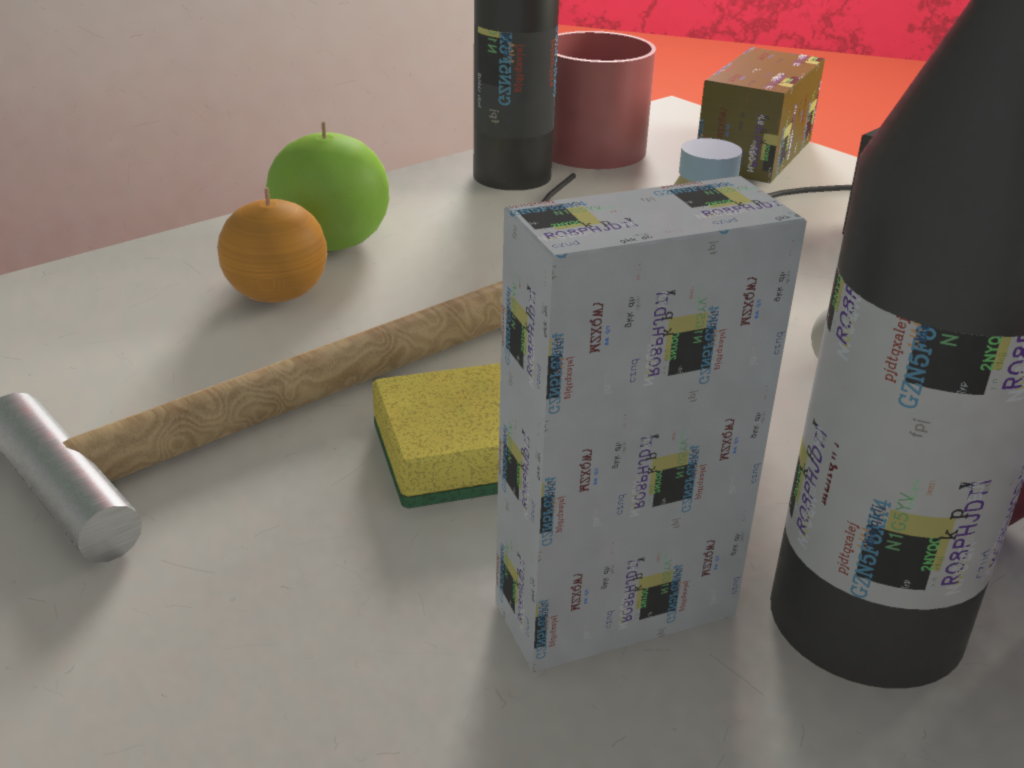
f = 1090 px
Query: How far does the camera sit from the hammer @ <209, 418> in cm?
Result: About 51.0 cm.
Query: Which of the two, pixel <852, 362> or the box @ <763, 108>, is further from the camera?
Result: The box @ <763, 108>.
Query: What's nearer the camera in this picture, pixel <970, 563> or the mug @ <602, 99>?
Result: Pixel <970, 563>.
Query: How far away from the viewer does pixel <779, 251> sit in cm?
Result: About 34.6 cm.
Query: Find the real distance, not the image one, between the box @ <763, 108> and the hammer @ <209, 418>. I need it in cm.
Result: About 49.6 cm.
